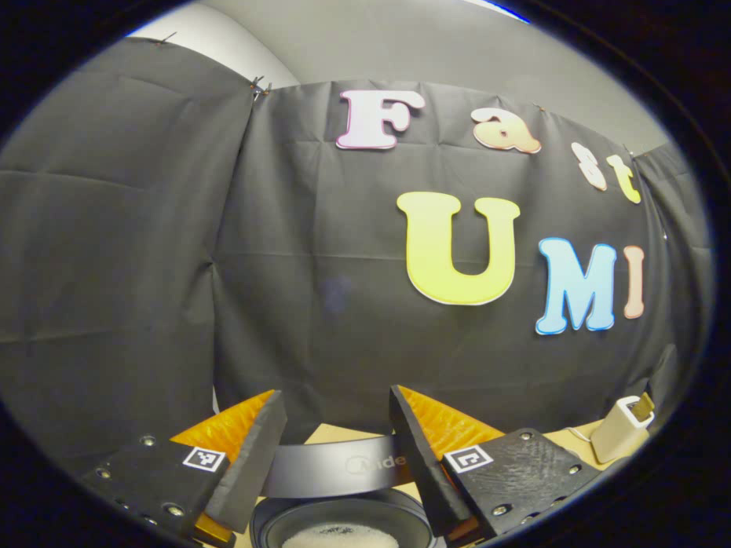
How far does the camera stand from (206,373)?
589 millimetres

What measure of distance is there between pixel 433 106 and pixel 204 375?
1284mm

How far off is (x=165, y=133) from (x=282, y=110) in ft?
1.558

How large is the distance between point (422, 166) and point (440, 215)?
190mm

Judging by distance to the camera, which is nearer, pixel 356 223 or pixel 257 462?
pixel 257 462

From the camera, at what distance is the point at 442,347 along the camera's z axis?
611 mm

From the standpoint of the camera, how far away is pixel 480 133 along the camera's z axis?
0.670 m

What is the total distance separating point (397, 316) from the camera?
61.9cm

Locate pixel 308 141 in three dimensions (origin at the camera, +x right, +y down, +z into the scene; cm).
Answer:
(-17.7, -50.1, 71.0)

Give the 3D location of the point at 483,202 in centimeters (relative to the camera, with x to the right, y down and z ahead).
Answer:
(33.6, -22.6, 62.8)

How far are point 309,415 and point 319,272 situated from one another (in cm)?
50.6

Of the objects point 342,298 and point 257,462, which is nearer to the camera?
point 257,462

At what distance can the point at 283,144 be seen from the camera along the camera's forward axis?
28.26 inches

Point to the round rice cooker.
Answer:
(338,527)

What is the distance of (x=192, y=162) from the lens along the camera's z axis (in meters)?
0.553

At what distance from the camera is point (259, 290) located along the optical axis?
0.650 meters

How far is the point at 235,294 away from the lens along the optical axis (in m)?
0.652
